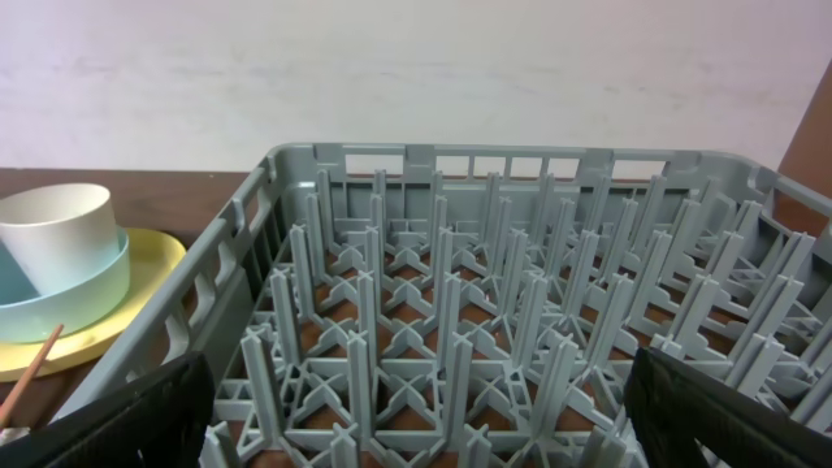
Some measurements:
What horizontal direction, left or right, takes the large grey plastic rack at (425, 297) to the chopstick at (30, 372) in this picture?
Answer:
left
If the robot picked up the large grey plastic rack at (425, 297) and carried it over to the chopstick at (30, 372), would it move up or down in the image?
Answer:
down
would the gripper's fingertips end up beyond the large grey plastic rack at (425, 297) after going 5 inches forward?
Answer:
No.
